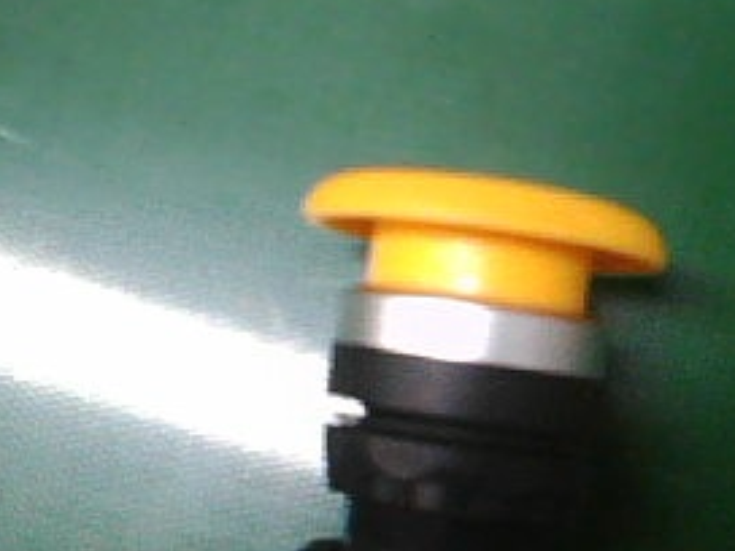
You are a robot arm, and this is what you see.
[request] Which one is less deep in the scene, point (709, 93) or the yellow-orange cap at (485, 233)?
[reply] Looking at point (709, 93) and the yellow-orange cap at (485, 233), the camera sits closer to the yellow-orange cap at (485, 233).
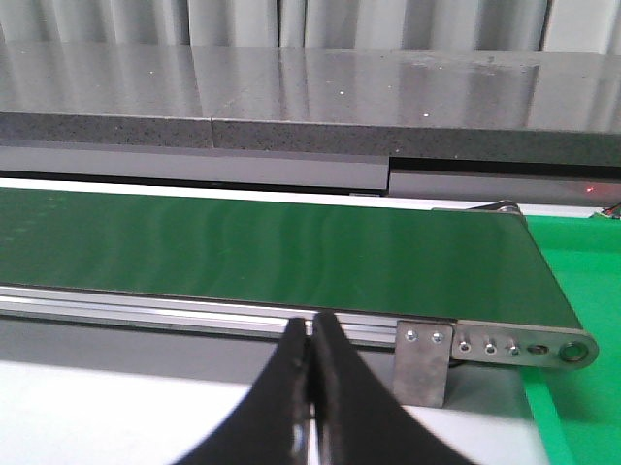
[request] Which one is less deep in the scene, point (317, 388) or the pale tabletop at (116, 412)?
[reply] Looking at point (317, 388) and the pale tabletop at (116, 412), the camera sits closer to point (317, 388).
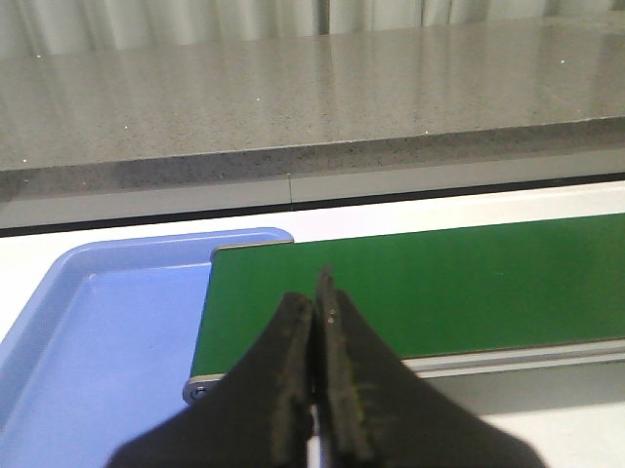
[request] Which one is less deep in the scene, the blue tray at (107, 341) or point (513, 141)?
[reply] Looking at the blue tray at (107, 341) and point (513, 141), the camera sits closer to the blue tray at (107, 341).
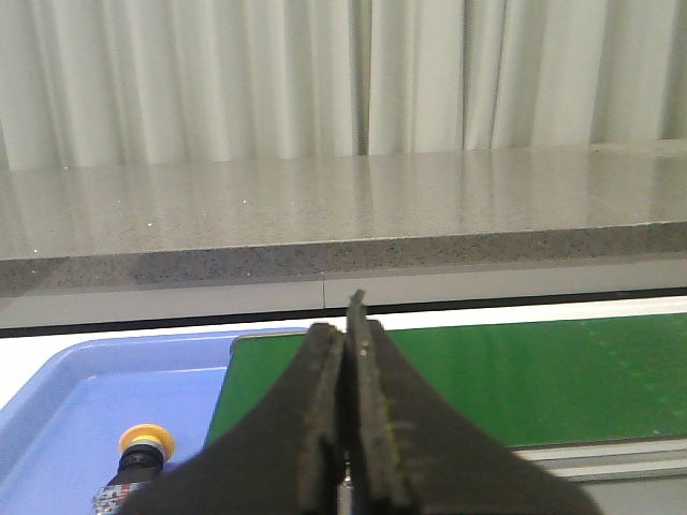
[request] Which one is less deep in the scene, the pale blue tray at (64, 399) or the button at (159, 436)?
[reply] Looking at the pale blue tray at (64, 399) and the button at (159, 436), the camera sits closer to the button.
